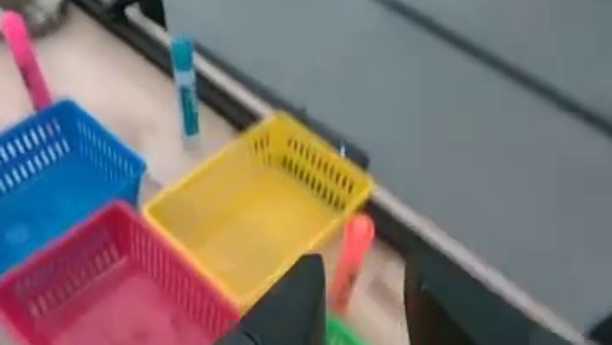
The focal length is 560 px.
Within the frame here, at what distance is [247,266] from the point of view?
45.9cm

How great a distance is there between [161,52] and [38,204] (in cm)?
20.8

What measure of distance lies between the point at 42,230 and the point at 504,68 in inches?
72.17

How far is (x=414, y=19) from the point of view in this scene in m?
2.111

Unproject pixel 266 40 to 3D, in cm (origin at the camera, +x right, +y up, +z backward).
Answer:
(-13.8, 46.1, -196.2)

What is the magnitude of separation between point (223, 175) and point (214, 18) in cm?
165.3

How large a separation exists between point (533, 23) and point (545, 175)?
781 mm

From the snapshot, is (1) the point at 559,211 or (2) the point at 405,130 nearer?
(1) the point at 559,211

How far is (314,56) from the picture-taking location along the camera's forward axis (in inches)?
76.15

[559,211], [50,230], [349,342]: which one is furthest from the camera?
[559,211]

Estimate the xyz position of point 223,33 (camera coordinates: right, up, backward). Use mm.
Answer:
(-288, 485, -1962)

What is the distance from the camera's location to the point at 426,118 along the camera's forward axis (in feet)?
5.906

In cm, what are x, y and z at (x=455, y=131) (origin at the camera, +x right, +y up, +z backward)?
(47.8, 12.8, -177.5)

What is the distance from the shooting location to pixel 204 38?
6.365ft

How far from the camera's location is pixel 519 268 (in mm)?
1486

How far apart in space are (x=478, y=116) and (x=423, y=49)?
1.150ft

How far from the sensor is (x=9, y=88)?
0.560m

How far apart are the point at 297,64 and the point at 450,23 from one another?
0.655m

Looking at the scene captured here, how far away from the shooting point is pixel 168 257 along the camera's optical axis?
411mm

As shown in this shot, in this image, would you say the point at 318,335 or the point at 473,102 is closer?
the point at 318,335

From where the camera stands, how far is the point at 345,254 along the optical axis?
1.232 feet

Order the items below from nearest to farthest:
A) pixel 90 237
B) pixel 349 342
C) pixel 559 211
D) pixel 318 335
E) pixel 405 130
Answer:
pixel 318 335, pixel 349 342, pixel 90 237, pixel 559 211, pixel 405 130

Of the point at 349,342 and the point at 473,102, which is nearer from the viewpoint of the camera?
the point at 349,342
